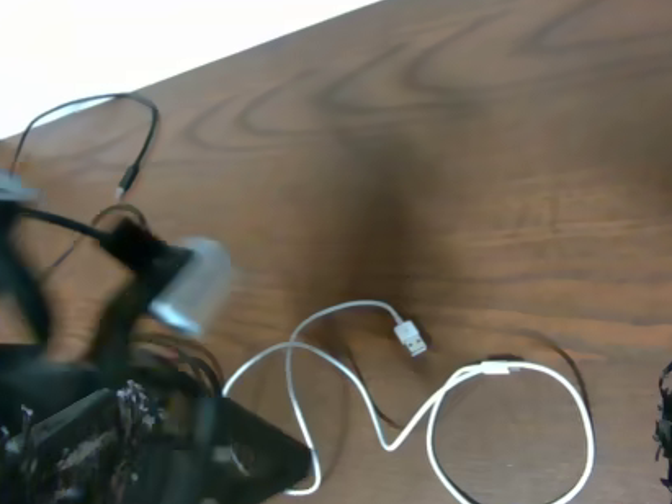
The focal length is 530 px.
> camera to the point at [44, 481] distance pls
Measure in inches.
The camera is 3.0 inches from the point at [44, 481].
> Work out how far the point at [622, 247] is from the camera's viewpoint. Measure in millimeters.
Close to 314 millimeters.
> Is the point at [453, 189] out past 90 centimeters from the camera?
no
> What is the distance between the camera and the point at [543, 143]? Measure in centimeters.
That's 36.9 centimeters.
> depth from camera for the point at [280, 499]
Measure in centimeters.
The camera is 39.5 centimeters from the point at [280, 499].
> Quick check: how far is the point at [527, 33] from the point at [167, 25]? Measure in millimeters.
roughly 404 millimeters
